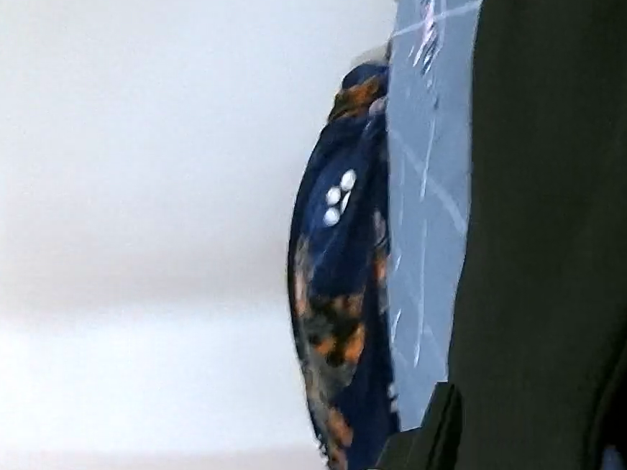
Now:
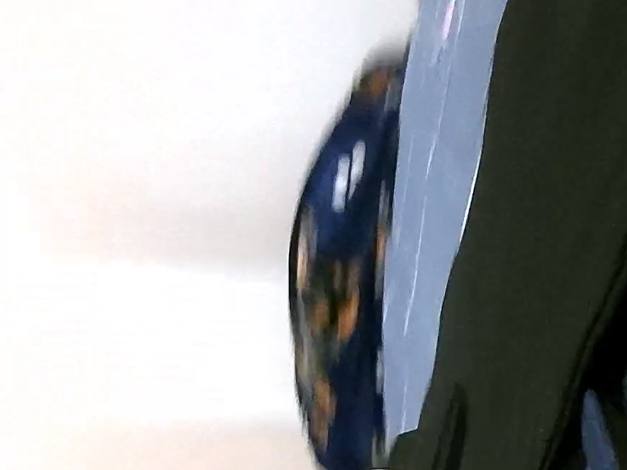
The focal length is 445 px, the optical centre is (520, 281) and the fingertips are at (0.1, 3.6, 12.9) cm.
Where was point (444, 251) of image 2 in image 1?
[447, 275]
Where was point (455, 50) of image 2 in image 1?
[438, 46]
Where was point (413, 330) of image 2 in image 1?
[425, 361]
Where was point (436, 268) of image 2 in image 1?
[440, 295]
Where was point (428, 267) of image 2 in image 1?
[433, 294]
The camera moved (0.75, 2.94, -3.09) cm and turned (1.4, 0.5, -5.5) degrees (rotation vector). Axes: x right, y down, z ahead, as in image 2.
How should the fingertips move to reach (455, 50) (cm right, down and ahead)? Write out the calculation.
Match in image 1: (438, 46)
Lens distortion: too large to triangulate
Depth ≈ 27.9 cm
Right of the camera ≈ -4.6 cm
Down from the camera ≈ -16.2 cm
From the fingertips = (right, down, depth) - fingertips = (-4.6, -16.2, 27.9) - (0.1, 3.6, 12.9) = (-4.7, -19.8, 15.0) cm
If I closed now, would that point be between the fingertips? no
